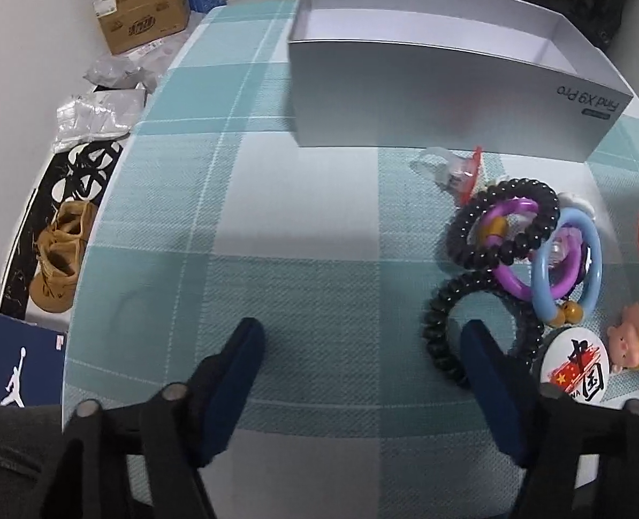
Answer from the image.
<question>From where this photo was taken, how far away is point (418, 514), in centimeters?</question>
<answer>approximately 9.3 cm</answer>
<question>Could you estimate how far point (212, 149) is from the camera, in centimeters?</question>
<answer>approximately 16.7 cm</answer>
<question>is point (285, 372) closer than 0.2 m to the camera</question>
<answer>yes</answer>
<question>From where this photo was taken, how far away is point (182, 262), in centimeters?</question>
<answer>approximately 14.1 cm</answer>
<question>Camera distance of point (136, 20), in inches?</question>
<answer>approximately 26.4 in</answer>
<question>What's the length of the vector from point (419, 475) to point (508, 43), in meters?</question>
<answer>approximately 0.268 m</answer>
